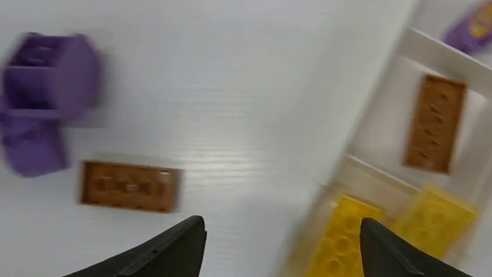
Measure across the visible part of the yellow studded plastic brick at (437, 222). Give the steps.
Actual span ≈ 3.3 cm
Edges: (412, 201), (456, 238)
Span in pixels = √((456 - 412)² + (238 - 201)²) = 57 px
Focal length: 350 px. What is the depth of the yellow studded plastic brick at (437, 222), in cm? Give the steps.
Distance from the camera = focal length × actual span / span in pixels = 350 × 3.3 / 57 = 20.3 cm
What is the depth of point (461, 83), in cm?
23.5
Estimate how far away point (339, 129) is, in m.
0.253
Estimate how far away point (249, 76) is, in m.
0.252
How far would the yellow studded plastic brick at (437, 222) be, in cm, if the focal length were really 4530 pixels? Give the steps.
Distance from the camera = focal length × actual span / span in pixels = 4530 × 3.3 / 57 = 262.3 cm
